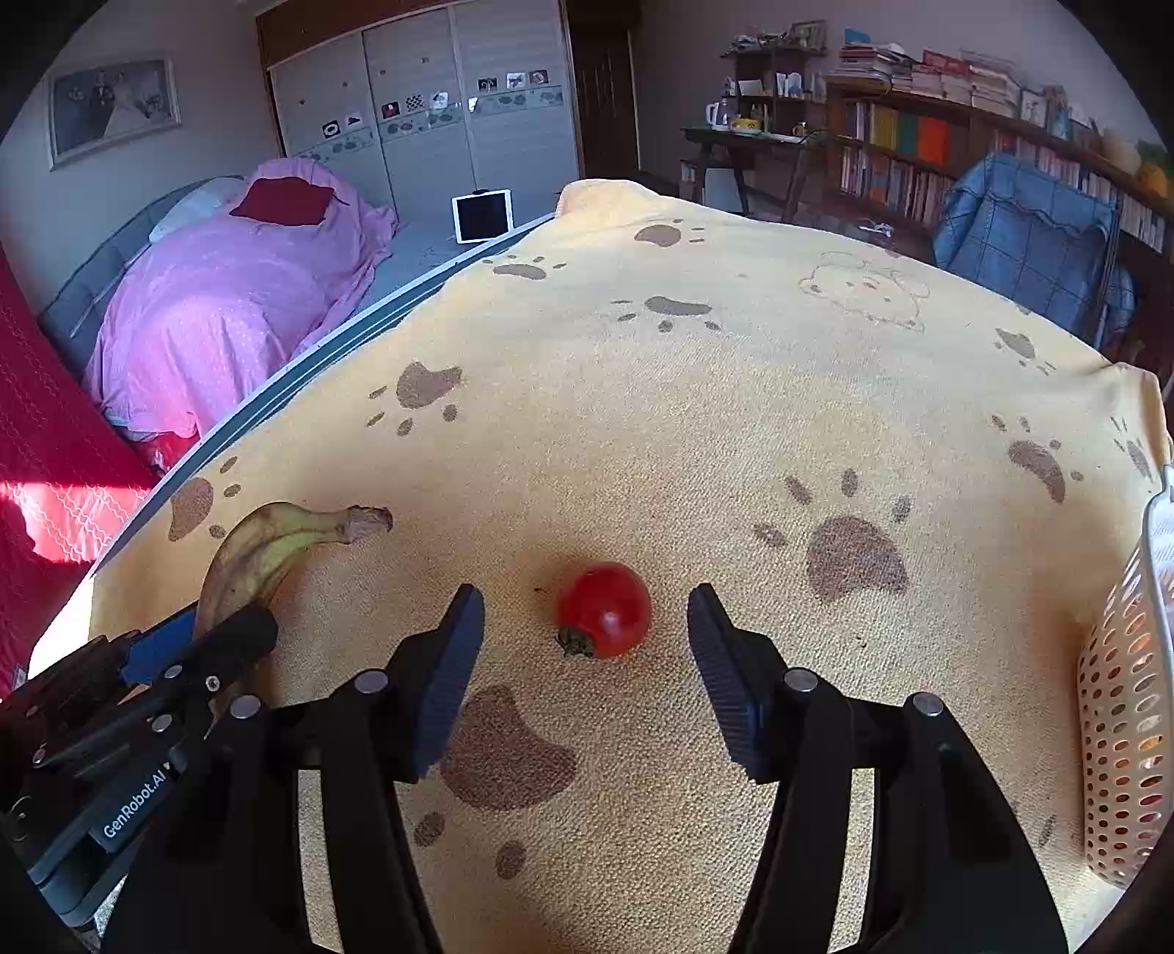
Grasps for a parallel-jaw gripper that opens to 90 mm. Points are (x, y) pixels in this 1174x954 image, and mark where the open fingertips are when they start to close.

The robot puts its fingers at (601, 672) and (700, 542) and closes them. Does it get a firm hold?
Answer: No

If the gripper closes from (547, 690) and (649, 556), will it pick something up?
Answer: Yes

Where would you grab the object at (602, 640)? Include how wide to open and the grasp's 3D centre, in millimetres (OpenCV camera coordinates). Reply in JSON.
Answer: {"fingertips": [[527, 638], [685, 605]], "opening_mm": 51, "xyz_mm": [8, 45, 137]}

